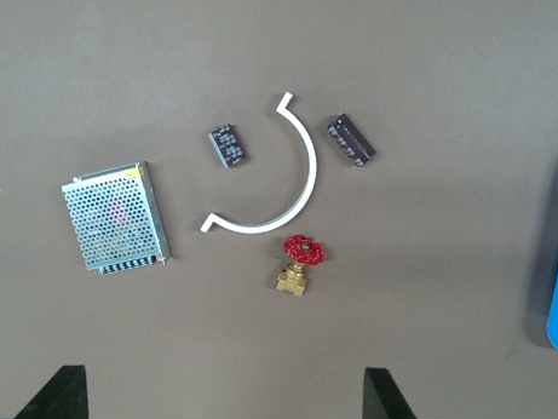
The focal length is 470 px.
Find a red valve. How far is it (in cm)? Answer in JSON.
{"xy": [300, 247], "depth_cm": 57.3}
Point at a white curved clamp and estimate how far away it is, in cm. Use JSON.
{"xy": [270, 225], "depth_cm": 57.8}
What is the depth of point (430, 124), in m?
0.57
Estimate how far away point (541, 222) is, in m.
0.59
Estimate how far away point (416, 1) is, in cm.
54.6
